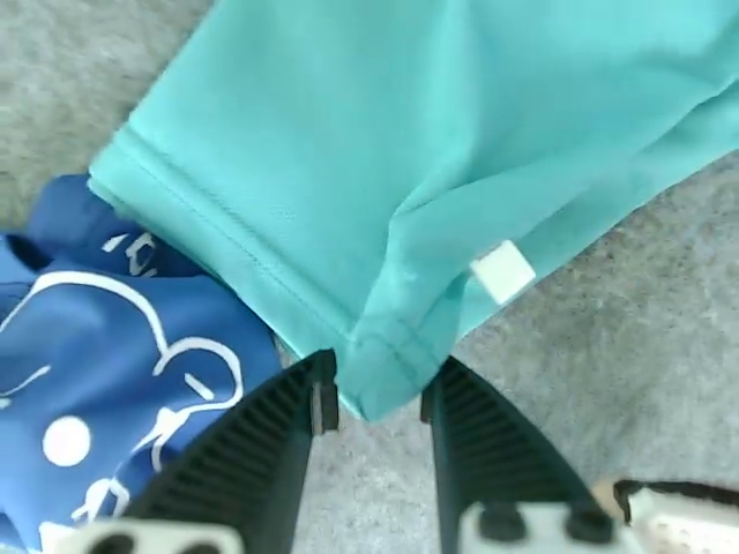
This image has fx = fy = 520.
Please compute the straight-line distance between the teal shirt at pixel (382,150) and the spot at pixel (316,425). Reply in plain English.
I'd say 9.7 cm.
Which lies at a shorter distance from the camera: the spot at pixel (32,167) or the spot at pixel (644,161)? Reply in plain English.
That's the spot at pixel (644,161).
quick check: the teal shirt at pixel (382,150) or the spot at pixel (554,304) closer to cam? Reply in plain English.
Going with the teal shirt at pixel (382,150).
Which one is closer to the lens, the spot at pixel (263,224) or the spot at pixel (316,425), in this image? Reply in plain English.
The spot at pixel (316,425) sits closer.
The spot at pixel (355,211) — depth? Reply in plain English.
It's roughly 18.0 cm from the lens.
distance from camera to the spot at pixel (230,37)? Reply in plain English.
Looks like 16.6 cm.
